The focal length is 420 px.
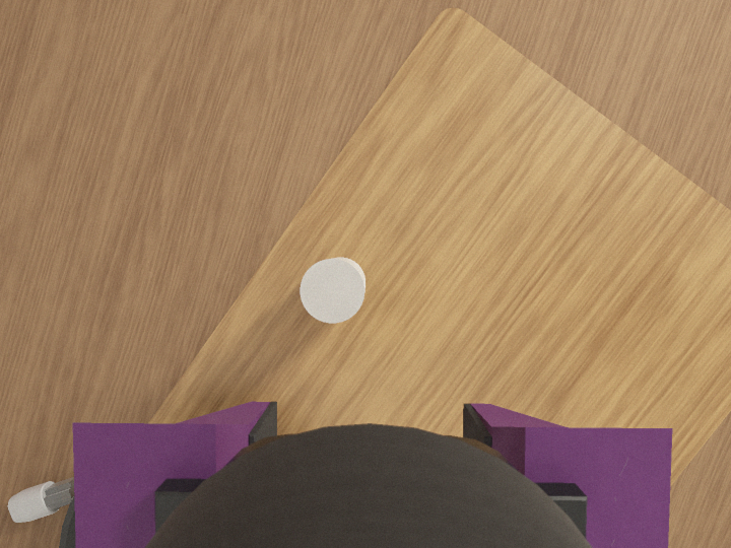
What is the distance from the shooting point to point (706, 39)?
0.721ft

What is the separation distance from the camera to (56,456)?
23.5cm

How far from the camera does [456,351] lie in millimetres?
228

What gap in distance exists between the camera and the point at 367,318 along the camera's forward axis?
0.23m

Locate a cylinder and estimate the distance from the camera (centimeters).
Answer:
[333, 289], 17.6 centimeters

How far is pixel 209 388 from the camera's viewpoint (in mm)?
231

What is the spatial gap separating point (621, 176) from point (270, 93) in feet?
0.63

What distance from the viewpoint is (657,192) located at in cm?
22.3

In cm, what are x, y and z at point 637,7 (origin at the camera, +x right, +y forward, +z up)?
(14.3, 21.9, 14.0)

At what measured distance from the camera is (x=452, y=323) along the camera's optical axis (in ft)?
0.75

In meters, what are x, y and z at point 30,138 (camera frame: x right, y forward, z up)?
(-0.181, 0.225, 0.073)

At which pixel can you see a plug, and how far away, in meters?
[41,500], 0.224 meters

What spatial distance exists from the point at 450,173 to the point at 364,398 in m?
0.13

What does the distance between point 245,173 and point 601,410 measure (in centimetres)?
23.4

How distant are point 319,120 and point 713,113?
0.21 metres

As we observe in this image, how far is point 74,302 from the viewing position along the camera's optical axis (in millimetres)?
230
